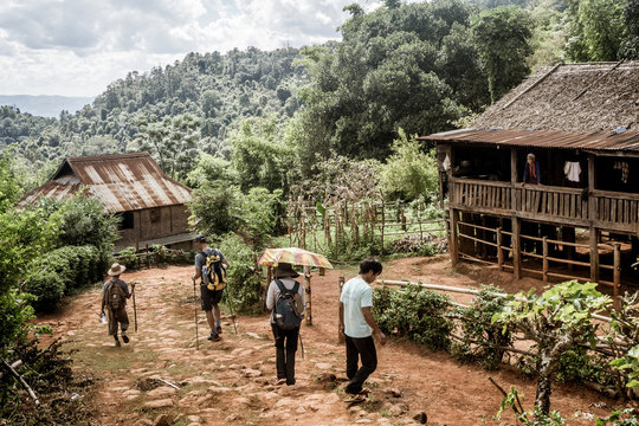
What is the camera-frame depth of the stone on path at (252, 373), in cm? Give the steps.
Edges: (241, 372), (261, 372)
Actual size across the line of sight ≈ 29.8 cm
Size in the image = 261 − 241 = 20 px
Focal length ≈ 560 px
Distance = focal length × actual size ÷ size in the image = 560 × 29.8 ÷ 20 = 834.4 cm
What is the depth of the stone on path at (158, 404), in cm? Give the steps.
Edges: (143, 406), (173, 402)
Actual size across the line of sight ≈ 37.6 cm
Size in the image = √((173 − 143)² + (406 − 402)²) = 30 px
Distance = focal length × actual size ÷ size in the image = 560 × 37.6 ÷ 30 = 701.9 cm
